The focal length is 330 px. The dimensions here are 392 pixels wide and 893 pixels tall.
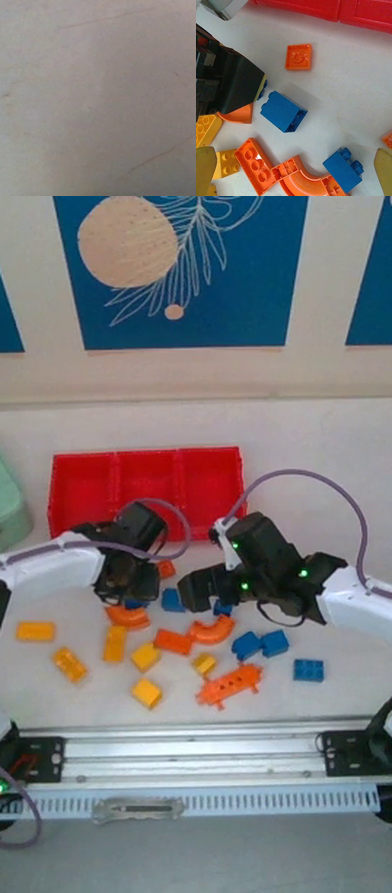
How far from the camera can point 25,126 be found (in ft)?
0.35

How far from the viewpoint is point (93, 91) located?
0.10 metres

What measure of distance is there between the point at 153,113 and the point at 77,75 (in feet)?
0.09

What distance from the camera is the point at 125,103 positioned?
0.10m

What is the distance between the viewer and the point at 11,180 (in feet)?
0.36

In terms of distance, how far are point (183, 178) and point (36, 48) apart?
0.199 feet

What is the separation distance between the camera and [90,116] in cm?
10.2

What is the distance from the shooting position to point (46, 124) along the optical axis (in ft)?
0.34

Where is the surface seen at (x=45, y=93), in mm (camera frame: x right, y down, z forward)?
(-15, -1, 103)

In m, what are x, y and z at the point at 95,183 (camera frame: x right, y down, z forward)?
(-0.001, 0.027, 0.106)

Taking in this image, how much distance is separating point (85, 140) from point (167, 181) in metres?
0.03

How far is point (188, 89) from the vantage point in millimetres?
97

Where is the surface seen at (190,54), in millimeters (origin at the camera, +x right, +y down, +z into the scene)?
(28, -13, 96)

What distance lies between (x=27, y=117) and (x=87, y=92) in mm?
20

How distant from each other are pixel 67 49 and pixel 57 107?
1.8 centimetres

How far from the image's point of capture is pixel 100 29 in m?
0.10

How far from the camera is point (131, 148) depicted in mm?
102
